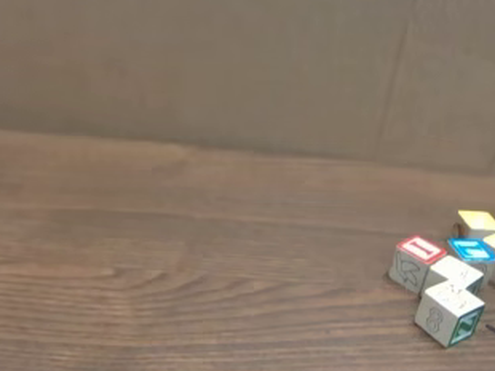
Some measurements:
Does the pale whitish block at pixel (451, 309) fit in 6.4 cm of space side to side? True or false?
true

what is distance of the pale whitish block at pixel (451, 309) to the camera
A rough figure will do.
Around 0.35 m.

